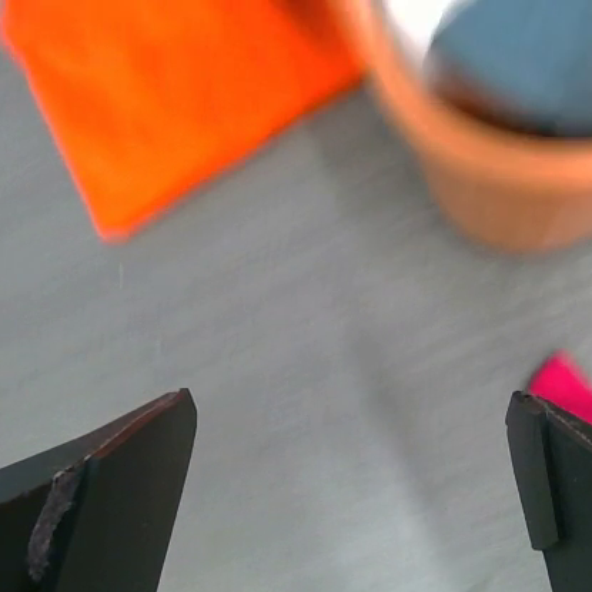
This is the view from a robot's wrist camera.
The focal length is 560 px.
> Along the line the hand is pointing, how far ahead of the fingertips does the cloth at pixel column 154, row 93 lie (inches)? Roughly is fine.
12
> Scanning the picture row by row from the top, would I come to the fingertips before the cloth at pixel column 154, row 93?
no
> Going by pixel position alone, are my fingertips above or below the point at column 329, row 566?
above
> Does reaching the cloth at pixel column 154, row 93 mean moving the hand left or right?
left
